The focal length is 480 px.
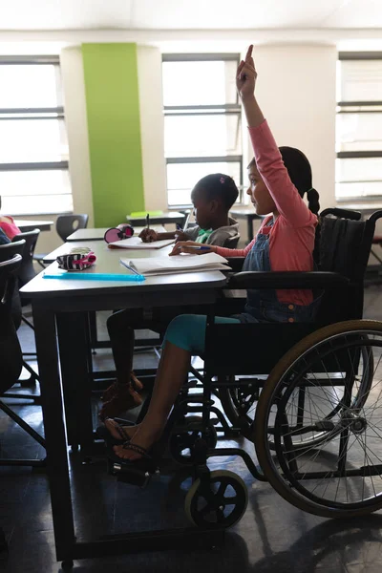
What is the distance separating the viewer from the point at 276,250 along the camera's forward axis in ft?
4.77

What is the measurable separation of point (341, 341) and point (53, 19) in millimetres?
4963

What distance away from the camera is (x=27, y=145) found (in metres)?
5.84

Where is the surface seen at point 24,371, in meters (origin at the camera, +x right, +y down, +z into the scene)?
(-0.98, 0.50, 2.82)

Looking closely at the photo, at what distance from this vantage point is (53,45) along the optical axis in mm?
5324

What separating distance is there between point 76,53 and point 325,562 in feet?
18.3

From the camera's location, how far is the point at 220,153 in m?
6.11

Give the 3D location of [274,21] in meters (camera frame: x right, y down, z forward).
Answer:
(0.91, -2.89, 5.24)

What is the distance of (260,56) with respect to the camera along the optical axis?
561 centimetres

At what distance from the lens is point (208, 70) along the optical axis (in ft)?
19.4

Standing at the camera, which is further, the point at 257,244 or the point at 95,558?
the point at 257,244

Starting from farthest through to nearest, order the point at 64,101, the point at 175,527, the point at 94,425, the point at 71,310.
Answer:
the point at 64,101 > the point at 94,425 > the point at 175,527 > the point at 71,310

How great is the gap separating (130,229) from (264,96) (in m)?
4.00

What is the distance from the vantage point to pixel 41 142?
586 cm

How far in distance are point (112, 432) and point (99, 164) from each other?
465 cm

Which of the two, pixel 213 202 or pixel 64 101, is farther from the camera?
pixel 64 101

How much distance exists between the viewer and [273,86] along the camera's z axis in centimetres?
566

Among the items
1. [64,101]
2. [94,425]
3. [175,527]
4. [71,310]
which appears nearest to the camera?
[71,310]

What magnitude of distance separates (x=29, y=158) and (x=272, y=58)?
3149mm

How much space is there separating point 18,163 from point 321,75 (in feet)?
12.4

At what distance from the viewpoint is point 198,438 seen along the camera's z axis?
128 cm

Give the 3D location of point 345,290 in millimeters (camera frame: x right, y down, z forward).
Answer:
(423, 12, 1315)
